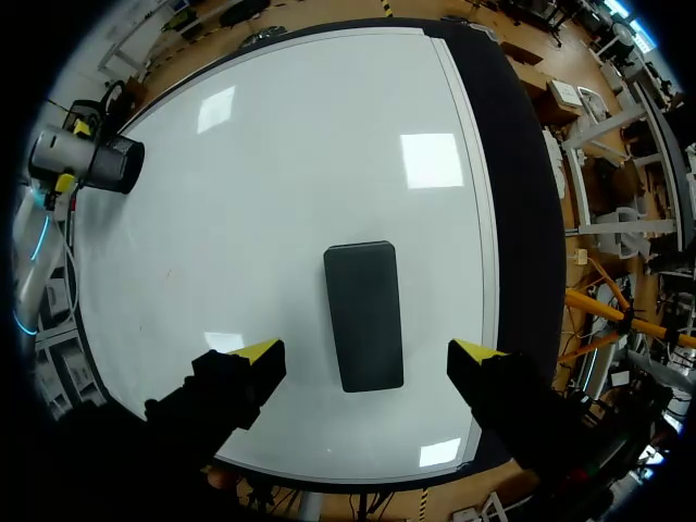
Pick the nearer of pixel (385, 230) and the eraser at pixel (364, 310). The eraser at pixel (364, 310).
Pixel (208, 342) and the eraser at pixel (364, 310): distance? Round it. 18 centimeters.
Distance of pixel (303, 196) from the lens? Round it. 18 centimeters.
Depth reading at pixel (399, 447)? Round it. 20 centimeters.
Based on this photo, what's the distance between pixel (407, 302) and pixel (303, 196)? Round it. 12 centimeters.
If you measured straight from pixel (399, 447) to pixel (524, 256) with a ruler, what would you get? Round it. 25 centimeters.
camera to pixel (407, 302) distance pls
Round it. 19 centimeters.
